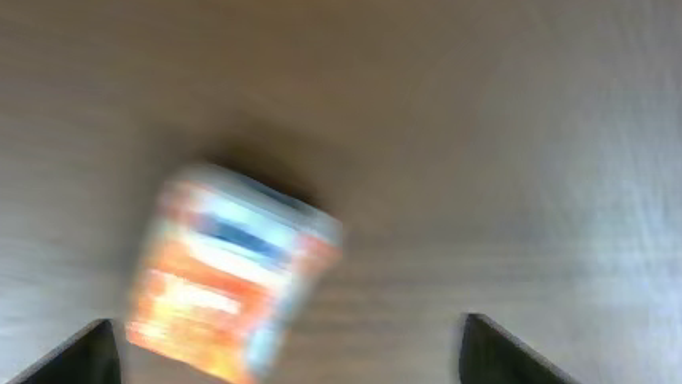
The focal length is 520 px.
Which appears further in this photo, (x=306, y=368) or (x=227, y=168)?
(x=306, y=368)

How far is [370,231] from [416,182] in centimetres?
2.6

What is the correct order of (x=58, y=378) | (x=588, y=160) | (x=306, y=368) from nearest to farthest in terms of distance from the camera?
1. (x=58, y=378)
2. (x=588, y=160)
3. (x=306, y=368)

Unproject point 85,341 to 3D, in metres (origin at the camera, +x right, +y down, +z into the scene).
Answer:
(-0.041, 0.024, 0.080)

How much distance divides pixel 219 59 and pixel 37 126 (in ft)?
0.23

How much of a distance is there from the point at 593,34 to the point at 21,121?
201 mm

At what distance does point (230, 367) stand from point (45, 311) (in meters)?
0.09

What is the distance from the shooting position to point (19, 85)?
0.553 ft

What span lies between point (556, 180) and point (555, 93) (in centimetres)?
3.4

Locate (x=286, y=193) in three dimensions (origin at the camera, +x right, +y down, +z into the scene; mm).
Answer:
(-21, 0, 194)

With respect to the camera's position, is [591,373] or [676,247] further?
[591,373]

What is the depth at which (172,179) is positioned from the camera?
0.618ft

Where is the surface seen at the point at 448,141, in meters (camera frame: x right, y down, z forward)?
(0.038, -0.019, 0.190)

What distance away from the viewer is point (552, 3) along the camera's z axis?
6.79 inches

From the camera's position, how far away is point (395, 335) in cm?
22.7

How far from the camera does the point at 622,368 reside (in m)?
0.24

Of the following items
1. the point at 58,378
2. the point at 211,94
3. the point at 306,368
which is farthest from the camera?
the point at 306,368

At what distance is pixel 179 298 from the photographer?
0.18 meters

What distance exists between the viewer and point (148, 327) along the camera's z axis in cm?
18.4

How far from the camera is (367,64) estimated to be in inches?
6.92

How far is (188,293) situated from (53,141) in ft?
0.24

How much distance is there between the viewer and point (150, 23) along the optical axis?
16.4 centimetres

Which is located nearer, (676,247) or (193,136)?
(193,136)
